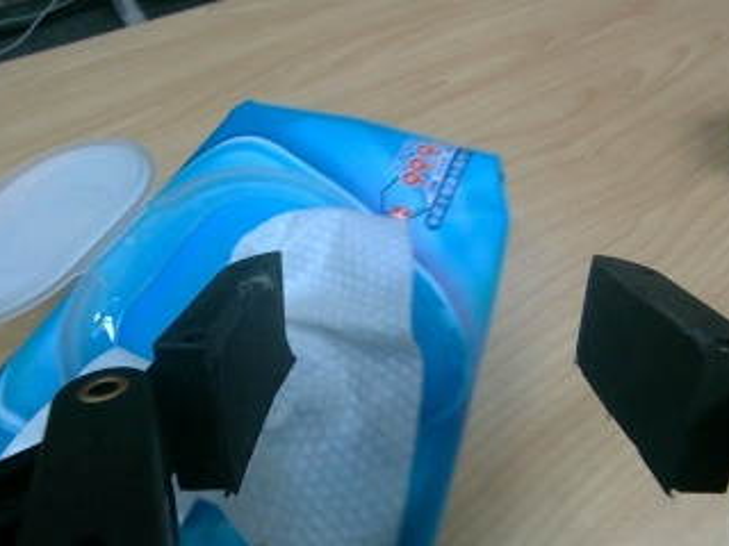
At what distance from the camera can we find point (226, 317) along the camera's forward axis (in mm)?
76

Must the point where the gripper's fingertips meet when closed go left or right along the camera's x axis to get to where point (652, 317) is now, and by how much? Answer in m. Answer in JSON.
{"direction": "right", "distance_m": 0.031}

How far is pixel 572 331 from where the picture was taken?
20.7 cm

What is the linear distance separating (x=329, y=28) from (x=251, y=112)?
204mm

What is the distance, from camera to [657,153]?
270mm

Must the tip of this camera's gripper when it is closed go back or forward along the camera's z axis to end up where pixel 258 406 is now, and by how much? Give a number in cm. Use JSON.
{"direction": "back", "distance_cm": 2.9}

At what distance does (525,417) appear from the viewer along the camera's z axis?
7.35 inches

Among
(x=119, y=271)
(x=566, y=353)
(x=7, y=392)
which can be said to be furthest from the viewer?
(x=566, y=353)

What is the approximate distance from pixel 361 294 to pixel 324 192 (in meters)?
0.05

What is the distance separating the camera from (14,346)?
0.22m

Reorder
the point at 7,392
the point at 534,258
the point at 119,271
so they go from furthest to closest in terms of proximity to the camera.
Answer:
the point at 534,258, the point at 119,271, the point at 7,392

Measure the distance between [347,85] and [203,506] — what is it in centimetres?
28.0

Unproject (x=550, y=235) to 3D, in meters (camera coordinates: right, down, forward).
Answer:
(0.092, -0.019, 0.240)

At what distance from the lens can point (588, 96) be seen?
11.97 inches

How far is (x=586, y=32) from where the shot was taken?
350 millimetres

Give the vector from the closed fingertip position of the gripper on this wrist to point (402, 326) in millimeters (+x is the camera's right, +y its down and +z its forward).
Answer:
(-5, 7, 18)

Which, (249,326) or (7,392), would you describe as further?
(7,392)

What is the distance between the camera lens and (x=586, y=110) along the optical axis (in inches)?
11.65

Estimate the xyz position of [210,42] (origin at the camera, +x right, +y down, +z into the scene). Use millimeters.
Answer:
(-111, -168, 363)

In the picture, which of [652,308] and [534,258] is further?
[534,258]

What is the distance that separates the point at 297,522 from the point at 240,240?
8.2cm

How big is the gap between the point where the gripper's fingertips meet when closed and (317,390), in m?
0.04

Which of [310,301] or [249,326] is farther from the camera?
[310,301]

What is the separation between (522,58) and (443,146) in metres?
0.20

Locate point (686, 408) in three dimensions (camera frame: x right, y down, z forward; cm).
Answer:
(4.7, 2.0, 6.9)

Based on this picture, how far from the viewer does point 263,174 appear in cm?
17.4

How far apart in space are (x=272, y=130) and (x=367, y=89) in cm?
14.5
